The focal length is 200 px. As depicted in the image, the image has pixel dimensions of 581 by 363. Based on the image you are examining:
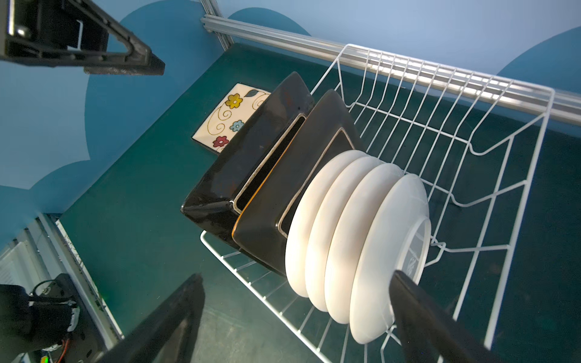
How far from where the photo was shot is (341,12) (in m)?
0.459

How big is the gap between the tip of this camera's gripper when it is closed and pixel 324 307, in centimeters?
17.0

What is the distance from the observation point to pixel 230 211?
9.09 inches

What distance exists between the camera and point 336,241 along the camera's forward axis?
0.661ft

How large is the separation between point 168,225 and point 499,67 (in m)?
0.723

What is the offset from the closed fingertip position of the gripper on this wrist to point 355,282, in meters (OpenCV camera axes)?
(0.060, 0.052, 0.095)

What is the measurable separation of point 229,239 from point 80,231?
1.734 feet

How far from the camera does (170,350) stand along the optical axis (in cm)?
7.7

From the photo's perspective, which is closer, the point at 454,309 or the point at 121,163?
the point at 454,309

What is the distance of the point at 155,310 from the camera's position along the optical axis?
0.224 ft

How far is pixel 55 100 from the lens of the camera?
0.486 m

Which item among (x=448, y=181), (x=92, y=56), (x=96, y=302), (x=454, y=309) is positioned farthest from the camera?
(x=96, y=302)

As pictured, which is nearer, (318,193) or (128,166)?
(318,193)

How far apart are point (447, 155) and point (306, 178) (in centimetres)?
32.2

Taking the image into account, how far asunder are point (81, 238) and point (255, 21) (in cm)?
71.5

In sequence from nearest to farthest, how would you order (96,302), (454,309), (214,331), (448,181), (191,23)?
(454,309) → (214,331) → (448,181) → (96,302) → (191,23)

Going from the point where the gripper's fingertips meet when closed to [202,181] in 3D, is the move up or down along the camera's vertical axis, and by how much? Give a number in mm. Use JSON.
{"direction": "up", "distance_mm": 36}

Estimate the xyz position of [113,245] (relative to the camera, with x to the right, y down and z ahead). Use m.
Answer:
(-0.408, 0.170, 0.463)

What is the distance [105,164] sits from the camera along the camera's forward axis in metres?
0.604

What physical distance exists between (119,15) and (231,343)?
0.739m

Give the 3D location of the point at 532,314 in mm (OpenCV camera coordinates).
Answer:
(327, 191, 278)

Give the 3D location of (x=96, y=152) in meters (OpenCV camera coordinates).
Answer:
(-0.563, -0.034, 0.583)

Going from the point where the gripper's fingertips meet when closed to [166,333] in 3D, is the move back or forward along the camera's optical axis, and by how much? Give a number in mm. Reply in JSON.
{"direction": "back", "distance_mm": 26}

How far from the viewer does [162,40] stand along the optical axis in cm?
60.9

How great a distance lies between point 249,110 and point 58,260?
0.555 metres

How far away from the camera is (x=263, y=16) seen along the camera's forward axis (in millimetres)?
597

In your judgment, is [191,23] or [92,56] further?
[191,23]
